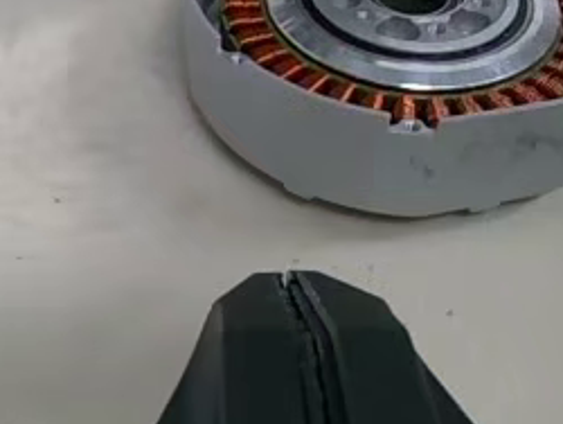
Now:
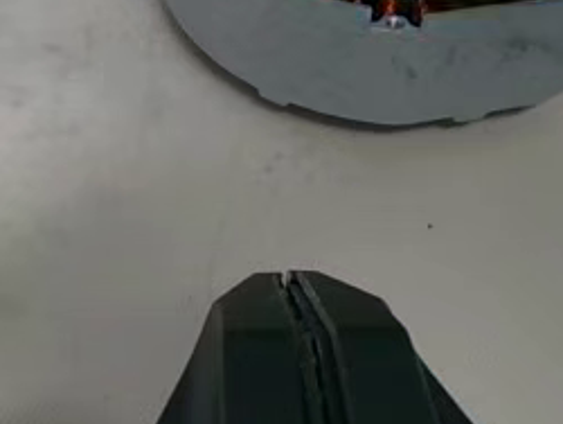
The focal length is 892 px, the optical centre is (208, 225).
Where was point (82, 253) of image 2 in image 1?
[123, 345]
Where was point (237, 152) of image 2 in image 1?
[266, 243]
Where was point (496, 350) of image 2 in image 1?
out of view
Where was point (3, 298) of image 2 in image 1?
[50, 389]
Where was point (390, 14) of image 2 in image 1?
[408, 117]
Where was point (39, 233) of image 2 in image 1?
[82, 326]
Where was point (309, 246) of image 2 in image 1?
hidden
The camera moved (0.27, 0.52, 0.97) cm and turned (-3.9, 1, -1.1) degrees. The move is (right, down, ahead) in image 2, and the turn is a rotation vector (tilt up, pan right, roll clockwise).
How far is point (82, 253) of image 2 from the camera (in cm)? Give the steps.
In image 1: (123, 345)
Lens distortion: small
Without the rotation = (123, 345) rotated by (3.9, -1, 1.1) degrees = (106, 282)
Parallax in y = 282 - 253 = 29 px
Pixels from centre = 282 - 225 = 57 px
Depth = (focal length × move down - pixels from centre × move ahead) / parallax = (892 × 0.52 - 57 × 0.97) / 29 = (463.84 - 55.29) / 29 = 408.55 / 29 = 14.1 cm
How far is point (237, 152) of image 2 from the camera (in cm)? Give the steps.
In image 1: (266, 243)
Lens distortion: small
Without the rotation = (266, 243) rotated by (3.9, -1, 1.1) degrees = (251, 183)
Parallax in y = 183 - 152 = 31 px
Pixels from centre = 183 - 225 = -42 px
Depth = (focal length × move down - pixels from centre × move ahead) / parallax = (892 × 0.52 - (-42) × 0.97) / 31 = (463.84 - (-40.74)) / 31 = 504.58 / 31 = 16.3 cm
